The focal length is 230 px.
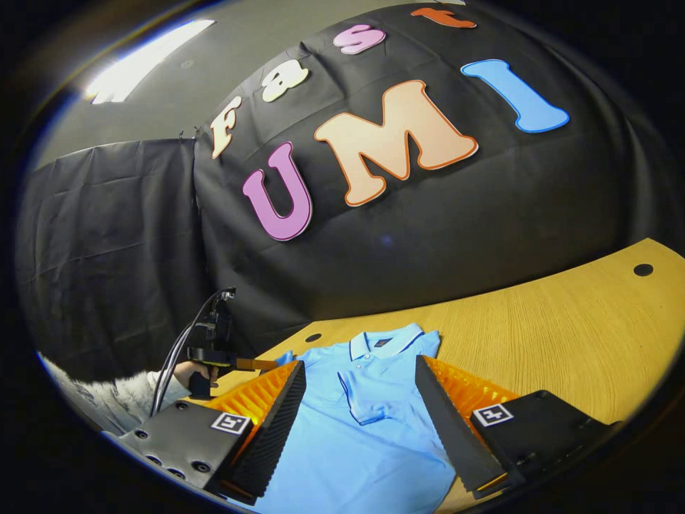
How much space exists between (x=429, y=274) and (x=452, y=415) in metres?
0.503

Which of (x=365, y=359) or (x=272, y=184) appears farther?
(x=272, y=184)

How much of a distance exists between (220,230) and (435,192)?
86.2 centimetres

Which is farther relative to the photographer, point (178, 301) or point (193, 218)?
point (193, 218)

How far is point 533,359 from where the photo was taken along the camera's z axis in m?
0.194

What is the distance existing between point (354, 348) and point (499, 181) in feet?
1.707

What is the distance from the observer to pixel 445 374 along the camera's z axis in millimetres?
107

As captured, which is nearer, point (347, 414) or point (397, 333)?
point (347, 414)

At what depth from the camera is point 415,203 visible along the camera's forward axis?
50.5cm

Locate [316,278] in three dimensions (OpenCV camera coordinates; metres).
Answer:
(-0.083, 0.075, 0.718)

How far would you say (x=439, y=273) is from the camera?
1.718 ft

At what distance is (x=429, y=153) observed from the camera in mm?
454

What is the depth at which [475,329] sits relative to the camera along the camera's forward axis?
343 millimetres

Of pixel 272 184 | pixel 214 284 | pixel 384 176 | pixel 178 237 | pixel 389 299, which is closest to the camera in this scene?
pixel 384 176

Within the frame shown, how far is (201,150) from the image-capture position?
87.1 cm

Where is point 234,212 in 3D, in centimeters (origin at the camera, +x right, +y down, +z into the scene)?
(-43.3, -20.3, 82.6)

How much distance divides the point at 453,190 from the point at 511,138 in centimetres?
21.5

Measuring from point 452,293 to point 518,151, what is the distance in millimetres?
428

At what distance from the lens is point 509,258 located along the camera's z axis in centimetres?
42.0

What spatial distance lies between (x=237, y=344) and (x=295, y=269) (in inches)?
22.12

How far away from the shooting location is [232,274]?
92.4cm

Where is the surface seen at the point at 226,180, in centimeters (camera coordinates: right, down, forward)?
(-48.6, -35.9, 81.5)

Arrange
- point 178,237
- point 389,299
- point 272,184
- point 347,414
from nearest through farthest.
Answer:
point 347,414, point 389,299, point 272,184, point 178,237
